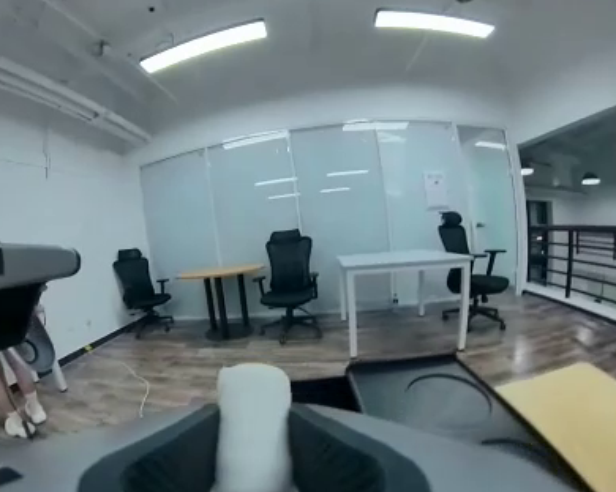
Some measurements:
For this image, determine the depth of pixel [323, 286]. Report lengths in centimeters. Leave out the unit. 288.1
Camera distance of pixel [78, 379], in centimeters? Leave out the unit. 120.6
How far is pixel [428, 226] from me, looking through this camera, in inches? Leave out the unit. 113.4
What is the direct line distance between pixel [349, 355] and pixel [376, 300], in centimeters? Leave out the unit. 120.3
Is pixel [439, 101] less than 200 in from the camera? yes
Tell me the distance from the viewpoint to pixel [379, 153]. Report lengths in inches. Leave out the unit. 113.4
